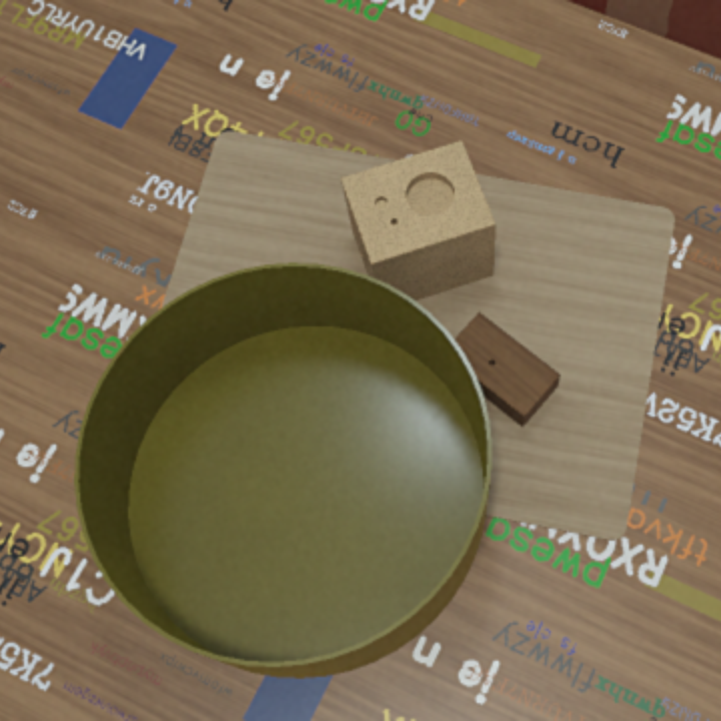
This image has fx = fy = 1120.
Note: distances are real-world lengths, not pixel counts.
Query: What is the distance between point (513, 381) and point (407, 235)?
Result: Approx. 11.4 cm
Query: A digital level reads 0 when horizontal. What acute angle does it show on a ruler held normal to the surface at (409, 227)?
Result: Approx. 90 deg
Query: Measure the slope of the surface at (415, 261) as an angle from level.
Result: Approx. 89 deg
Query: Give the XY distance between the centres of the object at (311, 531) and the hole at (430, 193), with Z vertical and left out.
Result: Approx. 18.9 cm
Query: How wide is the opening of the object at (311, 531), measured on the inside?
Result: Approx. 22.8 cm
